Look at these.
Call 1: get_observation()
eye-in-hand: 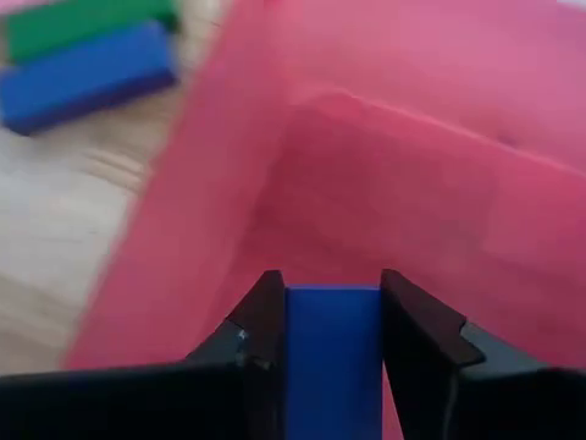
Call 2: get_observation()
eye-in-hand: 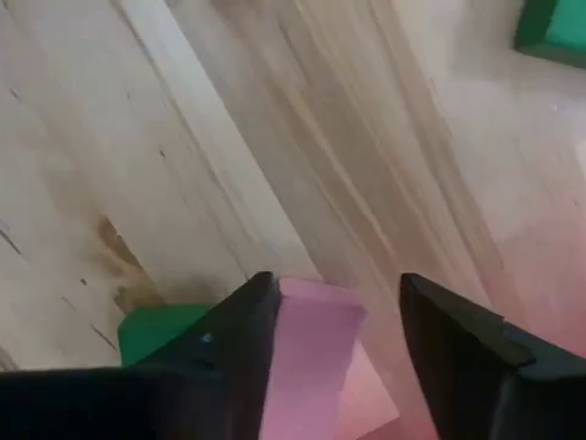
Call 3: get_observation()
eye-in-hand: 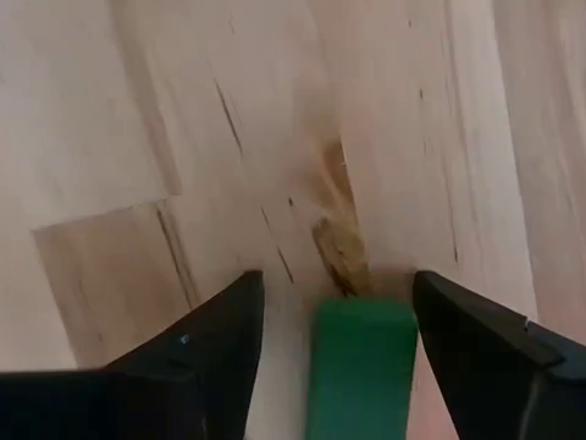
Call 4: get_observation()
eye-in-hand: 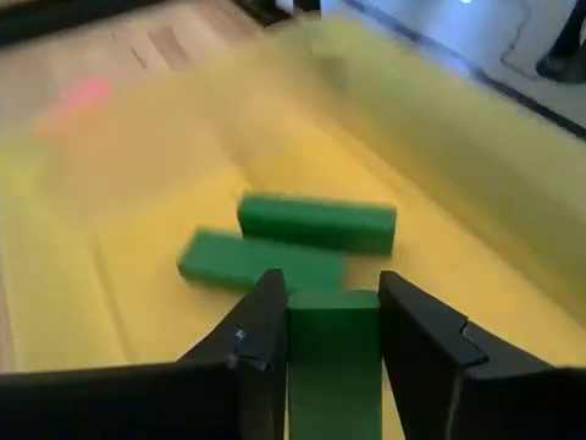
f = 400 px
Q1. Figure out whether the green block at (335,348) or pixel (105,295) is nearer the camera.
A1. the green block at (335,348)

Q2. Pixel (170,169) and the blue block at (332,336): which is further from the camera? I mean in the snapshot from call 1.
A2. pixel (170,169)

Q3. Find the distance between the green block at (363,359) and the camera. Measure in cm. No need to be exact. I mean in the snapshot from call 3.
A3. 10 cm

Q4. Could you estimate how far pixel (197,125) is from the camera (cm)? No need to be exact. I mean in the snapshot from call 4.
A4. 28 cm

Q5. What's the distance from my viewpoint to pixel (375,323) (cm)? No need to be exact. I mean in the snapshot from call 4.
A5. 9 cm

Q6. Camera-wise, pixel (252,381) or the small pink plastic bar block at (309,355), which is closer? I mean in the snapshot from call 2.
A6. pixel (252,381)

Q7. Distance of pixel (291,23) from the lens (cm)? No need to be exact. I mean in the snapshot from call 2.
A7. 10 cm

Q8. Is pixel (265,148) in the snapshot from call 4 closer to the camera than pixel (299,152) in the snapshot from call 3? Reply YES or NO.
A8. NO

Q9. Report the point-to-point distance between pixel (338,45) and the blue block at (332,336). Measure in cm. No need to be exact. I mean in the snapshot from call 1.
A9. 13 cm

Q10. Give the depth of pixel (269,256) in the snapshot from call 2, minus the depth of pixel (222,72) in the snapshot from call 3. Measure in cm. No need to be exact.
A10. 2 cm

